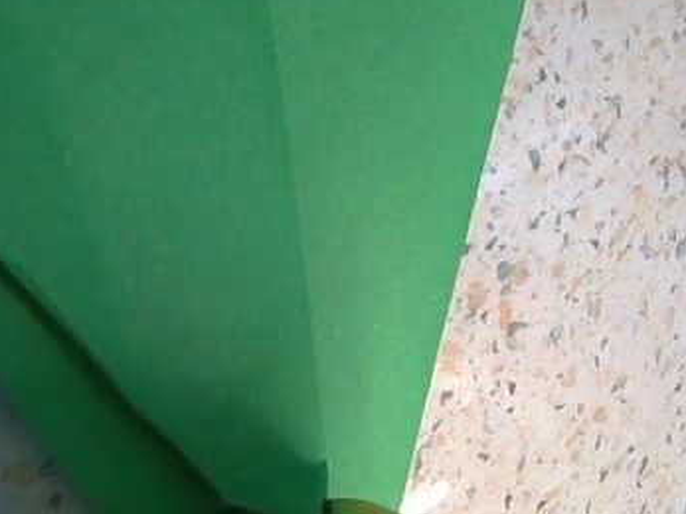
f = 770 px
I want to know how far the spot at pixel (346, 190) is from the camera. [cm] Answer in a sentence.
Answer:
The distance from the camera to the spot at pixel (346, 190) is 8.7 centimetres.
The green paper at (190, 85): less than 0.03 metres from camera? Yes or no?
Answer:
No.
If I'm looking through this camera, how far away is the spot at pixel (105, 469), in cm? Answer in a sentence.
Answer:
The spot at pixel (105, 469) lies at roughly 7.4 centimetres from the camera.
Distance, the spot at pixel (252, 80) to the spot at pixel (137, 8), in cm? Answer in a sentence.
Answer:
The spot at pixel (137, 8) lies at a distance from the spot at pixel (252, 80) of about 1.4 centimetres.
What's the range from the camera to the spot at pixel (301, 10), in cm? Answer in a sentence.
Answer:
The estimated depth of the spot at pixel (301, 10) from the camera is 7.9 centimetres.
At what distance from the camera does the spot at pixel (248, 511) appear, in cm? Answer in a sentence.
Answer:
The spot at pixel (248, 511) appears at a camera distance of 8.5 centimetres.
